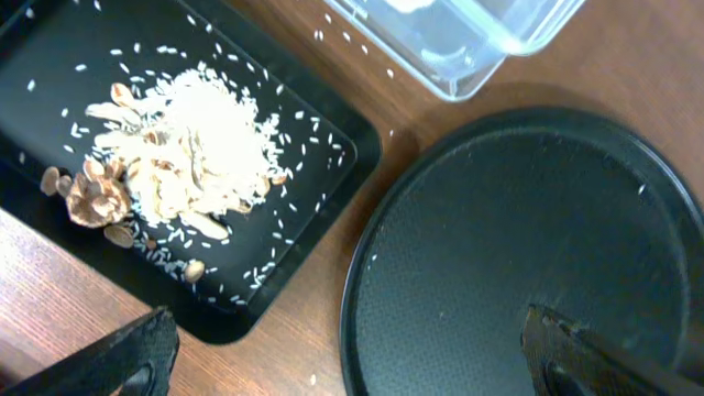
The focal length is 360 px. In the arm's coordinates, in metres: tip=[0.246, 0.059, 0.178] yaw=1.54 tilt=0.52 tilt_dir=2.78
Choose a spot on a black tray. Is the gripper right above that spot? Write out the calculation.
Black tray: at (57, 40)
Spot straight below the gripper: (310, 252)
Offset right in the image ≈ -0.180 m
Offset up in the image ≈ 0.151 m
Image right, in the arm's axes = (cos(yaw), sin(yaw)) = (cos(1.54), sin(1.54)) = (0.031, 1.000)
Image up, in the arm's axes = (-sin(yaw), cos(yaw)) = (-1.000, 0.031)
Move = offset right · image right + offset up · image up = -0.180 · (0.031, 1.000) + 0.151 · (-1.000, 0.031) = (-0.157, -0.175) m
Target = tip + move = (0.246, 0.059) + (-0.157, -0.175) = (0.089, -0.116) m
Length of the move = √((-0.157)² + (-0.175)²) = 0.235 m
Lined up (within 0.02 m)? 0.235 ≥ 0.02, so no
